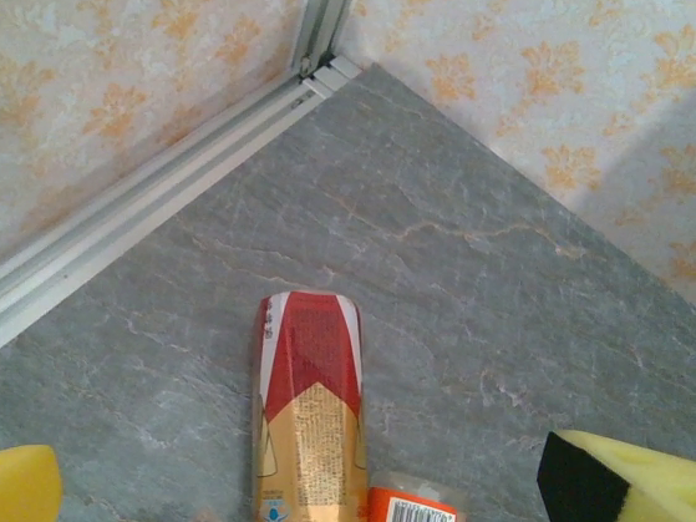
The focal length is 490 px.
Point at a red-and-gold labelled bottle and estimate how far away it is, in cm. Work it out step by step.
Position in the image: (310, 430)
Opposite edges: (254, 428), (362, 428)
Size in the image = 362 − 254 = 108 px
Physical size ≈ 6.3 cm
Depth = focal length × physical size ÷ size in the image = 490 × 6.3 ÷ 108 = 28.6 cm
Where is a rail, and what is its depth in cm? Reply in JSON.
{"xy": [87, 257], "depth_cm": 36.0}
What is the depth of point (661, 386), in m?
0.416
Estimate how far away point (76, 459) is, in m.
0.298
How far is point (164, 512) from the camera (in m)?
0.296
